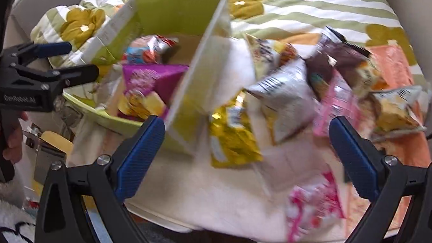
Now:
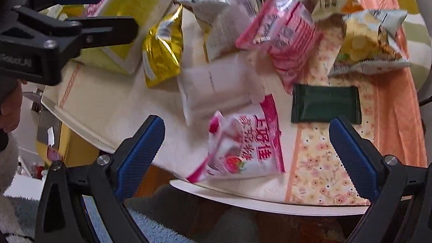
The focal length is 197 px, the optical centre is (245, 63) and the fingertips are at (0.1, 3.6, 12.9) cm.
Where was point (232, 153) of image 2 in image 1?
[313, 214]
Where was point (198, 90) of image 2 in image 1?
[278, 172]
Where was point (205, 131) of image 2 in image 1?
[281, 201]
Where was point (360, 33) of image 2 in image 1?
[393, 112]
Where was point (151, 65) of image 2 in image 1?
[224, 150]
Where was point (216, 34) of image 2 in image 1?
[285, 122]
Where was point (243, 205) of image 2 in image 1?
out of view
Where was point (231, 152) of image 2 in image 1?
[312, 215]
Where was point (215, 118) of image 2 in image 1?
[296, 192]
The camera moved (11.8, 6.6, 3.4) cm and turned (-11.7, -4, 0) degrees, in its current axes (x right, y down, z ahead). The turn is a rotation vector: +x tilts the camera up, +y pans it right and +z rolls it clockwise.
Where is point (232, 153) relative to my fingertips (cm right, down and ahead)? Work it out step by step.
Same point in image 1: (313, 214)
Lens distortion: too large to triangulate
Depth by eye ≈ 18.8 cm
Right of the camera ≈ -1.3 cm
Down from the camera ≈ 9.3 cm
From the fingertips = (right, down, depth) - fingertips = (-1.3, 9.3, 18.8) - (0.1, 3.6, 12.9) = (-1.4, 5.7, 5.9) cm
Between the fingers? no
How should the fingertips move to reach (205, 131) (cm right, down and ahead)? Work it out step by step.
Same point in image 1: (281, 201)
Lens distortion: too large to triangulate
Depth by eye ≈ 22.9 cm
Right of the camera ≈ -4.8 cm
Down from the camera ≈ 8.4 cm
From the fingertips = (right, down, depth) - fingertips = (-4.8, 8.4, 22.9) - (0.1, 3.6, 12.9) = (-4.9, 4.8, 10.0) cm
Between the fingers? no
